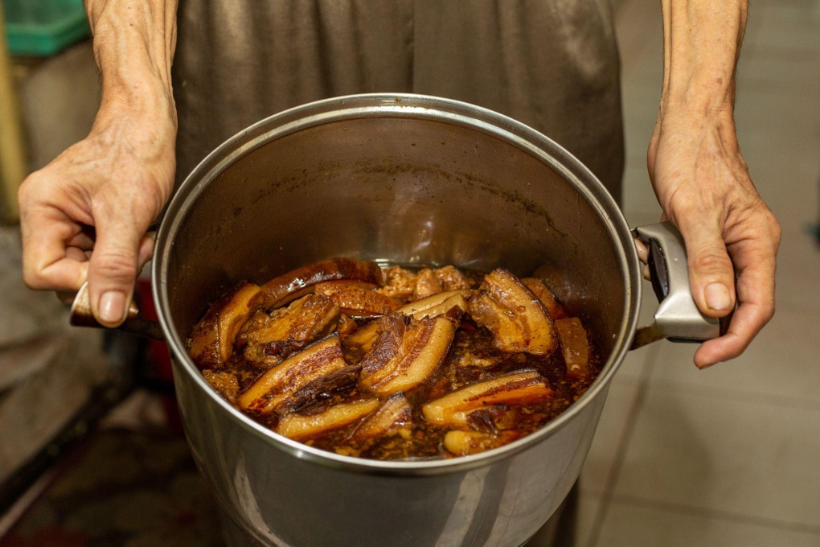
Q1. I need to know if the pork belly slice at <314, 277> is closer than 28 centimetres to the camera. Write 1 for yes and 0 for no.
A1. 0

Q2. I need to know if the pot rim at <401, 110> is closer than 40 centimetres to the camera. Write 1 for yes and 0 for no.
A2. 0

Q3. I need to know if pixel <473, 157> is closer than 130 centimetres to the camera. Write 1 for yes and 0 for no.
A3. 1

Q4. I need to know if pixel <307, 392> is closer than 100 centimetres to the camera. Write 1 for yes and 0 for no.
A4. 1

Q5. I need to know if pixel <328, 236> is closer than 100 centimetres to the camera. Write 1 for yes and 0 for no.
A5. 1

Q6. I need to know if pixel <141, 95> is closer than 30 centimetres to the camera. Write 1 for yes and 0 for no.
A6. 0

